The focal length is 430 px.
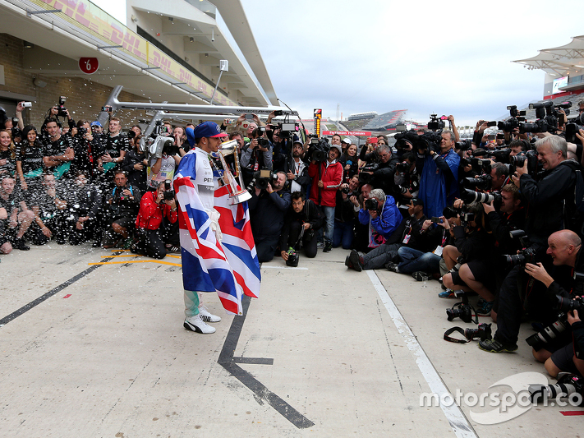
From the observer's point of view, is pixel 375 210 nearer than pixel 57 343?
No

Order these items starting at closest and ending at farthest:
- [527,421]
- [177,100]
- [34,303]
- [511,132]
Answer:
[527,421] → [34,303] → [511,132] → [177,100]

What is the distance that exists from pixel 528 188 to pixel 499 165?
1.01m

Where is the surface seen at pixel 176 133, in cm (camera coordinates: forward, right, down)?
(728, -195, -144)

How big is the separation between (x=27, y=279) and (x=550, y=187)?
223 inches

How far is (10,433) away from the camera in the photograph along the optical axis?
8.31 ft

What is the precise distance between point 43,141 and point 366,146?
19.7 feet

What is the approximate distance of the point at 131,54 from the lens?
1202 centimetres

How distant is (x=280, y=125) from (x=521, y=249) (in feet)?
14.6

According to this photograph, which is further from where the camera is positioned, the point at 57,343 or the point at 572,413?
the point at 57,343

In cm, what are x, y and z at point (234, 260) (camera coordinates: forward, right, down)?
(439, -58, 42)

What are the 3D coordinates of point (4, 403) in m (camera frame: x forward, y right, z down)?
(2.80, -1.87, 1.20)

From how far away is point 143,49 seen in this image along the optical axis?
42.8 ft

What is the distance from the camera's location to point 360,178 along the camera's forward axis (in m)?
7.55

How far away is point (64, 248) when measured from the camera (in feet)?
21.9

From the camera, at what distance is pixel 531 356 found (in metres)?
3.84

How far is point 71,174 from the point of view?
7.16m

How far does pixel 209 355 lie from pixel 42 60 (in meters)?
11.3

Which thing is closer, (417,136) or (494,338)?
(494,338)

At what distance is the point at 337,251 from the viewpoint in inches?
307

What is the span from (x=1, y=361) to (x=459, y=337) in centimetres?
395

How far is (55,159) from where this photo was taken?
6914mm

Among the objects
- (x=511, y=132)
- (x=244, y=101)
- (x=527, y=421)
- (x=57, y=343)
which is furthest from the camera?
(x=244, y=101)
